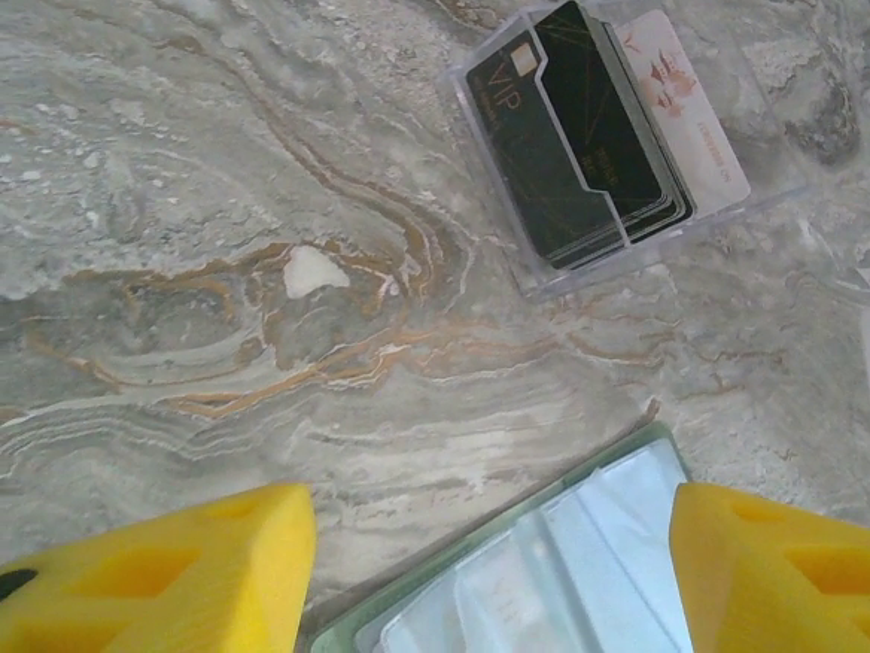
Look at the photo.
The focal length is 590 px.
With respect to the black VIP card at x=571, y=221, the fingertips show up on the left side of the frame.
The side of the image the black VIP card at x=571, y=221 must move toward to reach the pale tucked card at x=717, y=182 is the right.
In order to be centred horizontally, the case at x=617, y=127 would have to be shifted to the left.
